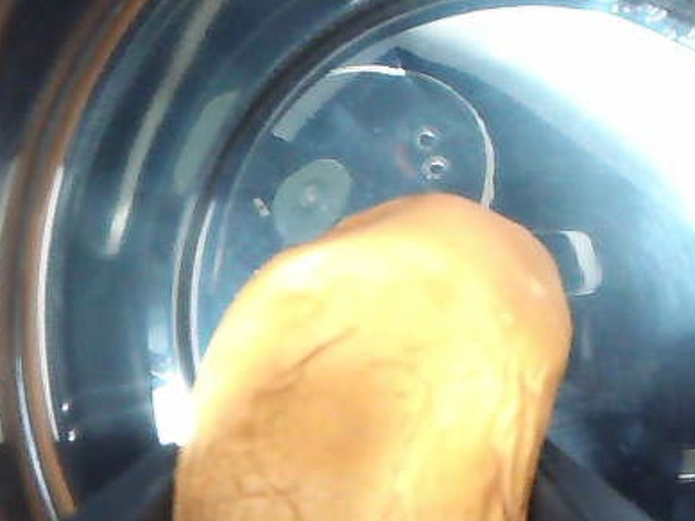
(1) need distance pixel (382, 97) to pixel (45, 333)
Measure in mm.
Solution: 84mm
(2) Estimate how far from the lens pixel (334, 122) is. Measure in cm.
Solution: 17.2cm
